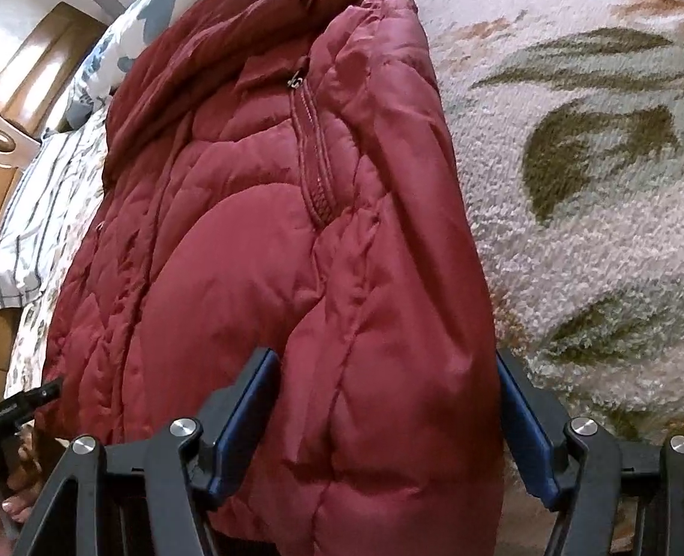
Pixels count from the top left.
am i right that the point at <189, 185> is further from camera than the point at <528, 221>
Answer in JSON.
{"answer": true}
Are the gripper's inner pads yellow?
No, they're blue.
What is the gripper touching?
The gripper's jaws are around the lower part of a red padded jacket.
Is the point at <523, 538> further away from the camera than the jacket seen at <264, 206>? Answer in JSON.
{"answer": false}
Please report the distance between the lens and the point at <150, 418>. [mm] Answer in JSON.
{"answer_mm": 158}
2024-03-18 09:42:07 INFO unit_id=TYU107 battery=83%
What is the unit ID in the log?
TYU107
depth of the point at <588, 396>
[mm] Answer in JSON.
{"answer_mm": 90}
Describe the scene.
A red padded jacket with a zipped pocket lies on a fuzzy, pale cover with a green leaf pattern. Dark gripper fingers with blue inner pads reach in from the bottom. At the upper left are patterned and striped fabrics and some brown wood, and part of a hand shows at the lower left.
